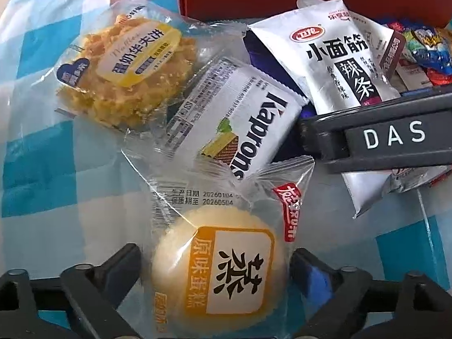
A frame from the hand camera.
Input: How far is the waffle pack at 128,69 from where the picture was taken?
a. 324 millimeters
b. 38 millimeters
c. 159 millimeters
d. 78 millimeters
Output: c
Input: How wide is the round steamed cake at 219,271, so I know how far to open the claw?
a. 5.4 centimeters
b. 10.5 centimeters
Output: a
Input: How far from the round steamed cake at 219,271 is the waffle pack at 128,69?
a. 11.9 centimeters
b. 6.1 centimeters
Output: a
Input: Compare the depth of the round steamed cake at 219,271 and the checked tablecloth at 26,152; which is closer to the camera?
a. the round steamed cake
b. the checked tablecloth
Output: a
